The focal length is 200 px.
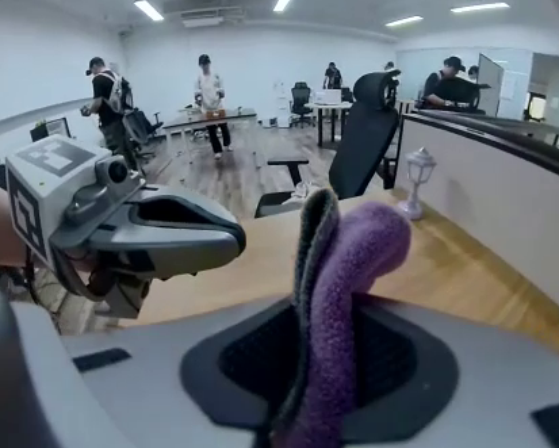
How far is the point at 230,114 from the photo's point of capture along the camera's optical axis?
2.455 metres

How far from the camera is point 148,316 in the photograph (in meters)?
0.355

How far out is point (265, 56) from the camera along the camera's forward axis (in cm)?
425.2

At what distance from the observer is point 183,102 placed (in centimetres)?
439.6

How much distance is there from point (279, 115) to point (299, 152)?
2334 mm

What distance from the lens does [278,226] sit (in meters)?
0.525

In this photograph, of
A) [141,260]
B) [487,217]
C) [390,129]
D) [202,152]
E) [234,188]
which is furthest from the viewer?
[202,152]

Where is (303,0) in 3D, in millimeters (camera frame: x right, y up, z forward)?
(284, 5146, 3049)

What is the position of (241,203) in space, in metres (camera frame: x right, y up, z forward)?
(-0.396, 0.206, 2.138)

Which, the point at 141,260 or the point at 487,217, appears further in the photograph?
the point at 487,217

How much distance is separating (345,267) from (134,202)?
168mm

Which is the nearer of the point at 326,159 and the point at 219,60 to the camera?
the point at 326,159

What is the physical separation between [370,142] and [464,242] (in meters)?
0.508

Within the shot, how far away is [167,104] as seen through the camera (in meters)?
4.346

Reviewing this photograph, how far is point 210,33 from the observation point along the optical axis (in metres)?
3.715

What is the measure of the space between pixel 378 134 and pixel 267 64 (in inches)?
211.01

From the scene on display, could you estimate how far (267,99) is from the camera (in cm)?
479.5

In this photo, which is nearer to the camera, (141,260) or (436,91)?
(141,260)

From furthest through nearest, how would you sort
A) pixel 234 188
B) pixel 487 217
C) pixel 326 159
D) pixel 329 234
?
pixel 326 159 → pixel 234 188 → pixel 487 217 → pixel 329 234

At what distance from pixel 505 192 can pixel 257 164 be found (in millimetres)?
2921

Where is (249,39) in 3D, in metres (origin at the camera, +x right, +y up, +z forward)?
(-0.988, 4.577, 3.982)

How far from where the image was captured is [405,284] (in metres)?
0.337

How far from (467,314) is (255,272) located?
405mm
